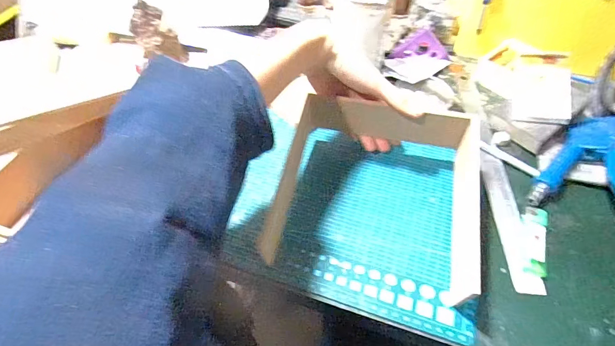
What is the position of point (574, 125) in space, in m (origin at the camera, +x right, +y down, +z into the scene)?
(0.331, -0.059, 0.441)

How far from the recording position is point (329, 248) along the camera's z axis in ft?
1.204

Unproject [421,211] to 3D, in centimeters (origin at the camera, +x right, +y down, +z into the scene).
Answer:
(12.5, 4.2, 39.2)

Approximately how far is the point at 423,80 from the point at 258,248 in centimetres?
33.4

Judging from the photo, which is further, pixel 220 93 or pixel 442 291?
pixel 442 291

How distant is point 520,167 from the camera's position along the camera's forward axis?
1.403ft

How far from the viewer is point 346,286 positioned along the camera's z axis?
34.2cm

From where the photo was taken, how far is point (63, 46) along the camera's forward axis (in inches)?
21.83

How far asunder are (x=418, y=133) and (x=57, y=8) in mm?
682

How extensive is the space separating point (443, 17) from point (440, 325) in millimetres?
457

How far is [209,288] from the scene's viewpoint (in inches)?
19.23

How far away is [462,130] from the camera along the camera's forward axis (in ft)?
1.254

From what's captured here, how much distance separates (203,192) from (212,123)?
46mm

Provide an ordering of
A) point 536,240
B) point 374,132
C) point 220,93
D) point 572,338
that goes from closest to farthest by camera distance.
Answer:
point 220,93
point 572,338
point 536,240
point 374,132

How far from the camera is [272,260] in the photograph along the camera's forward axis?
1.169ft

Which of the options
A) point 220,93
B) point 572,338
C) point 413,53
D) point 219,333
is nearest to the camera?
point 220,93

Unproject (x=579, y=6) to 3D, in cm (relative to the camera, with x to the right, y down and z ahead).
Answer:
(38.5, -23.6, 50.5)

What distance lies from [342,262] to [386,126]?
0.169 meters

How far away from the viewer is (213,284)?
49.1 centimetres

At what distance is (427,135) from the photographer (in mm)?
407

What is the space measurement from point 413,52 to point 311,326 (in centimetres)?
44.6

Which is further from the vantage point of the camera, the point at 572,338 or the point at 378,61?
the point at 378,61

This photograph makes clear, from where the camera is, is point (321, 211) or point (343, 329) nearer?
point (321, 211)
